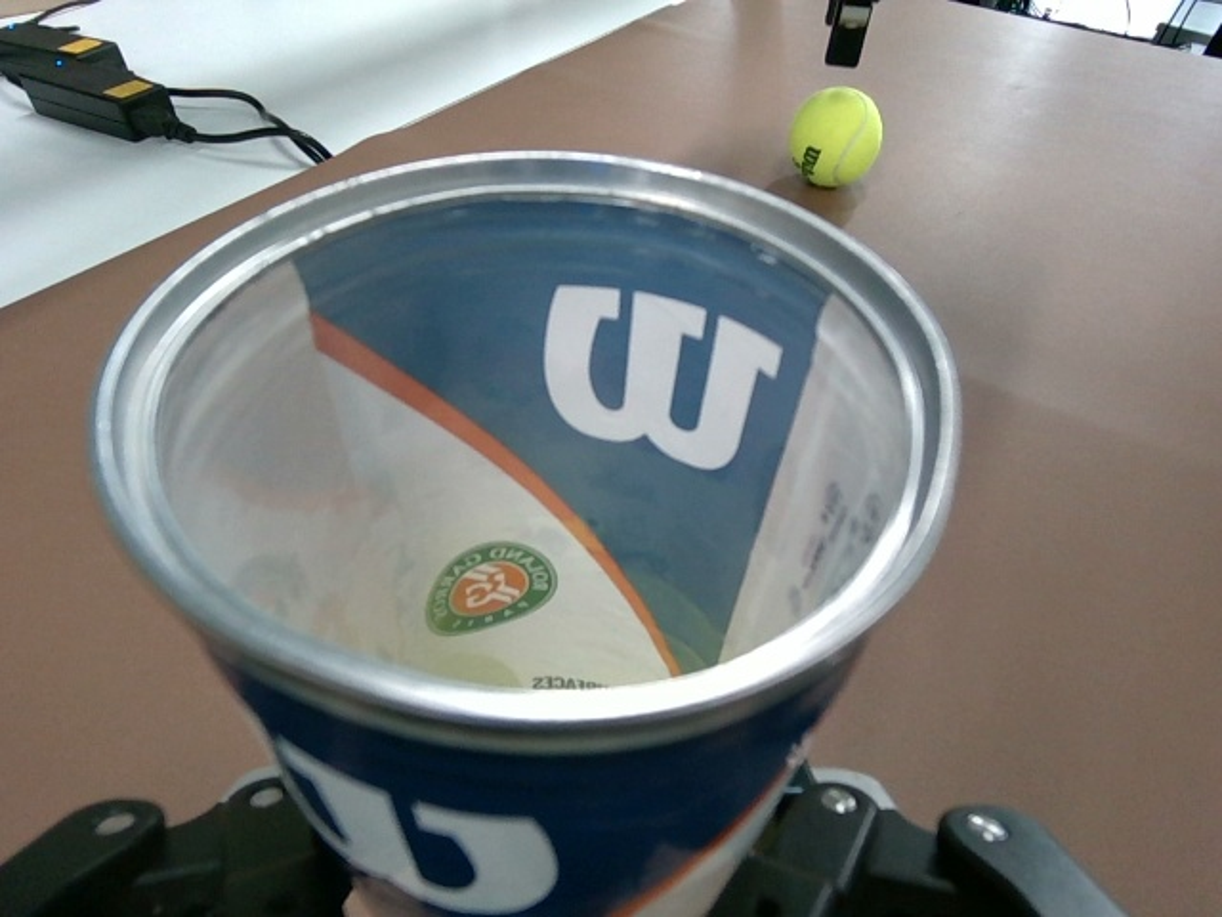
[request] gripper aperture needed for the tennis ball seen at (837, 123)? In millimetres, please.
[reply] Somewhere near 64mm.
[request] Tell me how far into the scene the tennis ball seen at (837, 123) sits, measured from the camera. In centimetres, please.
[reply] 52.4cm, roughly.
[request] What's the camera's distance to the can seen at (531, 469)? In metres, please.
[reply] Roughly 0.138m from the viewpoint.
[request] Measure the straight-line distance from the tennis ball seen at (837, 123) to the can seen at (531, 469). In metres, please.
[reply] Estimated: 0.489m.
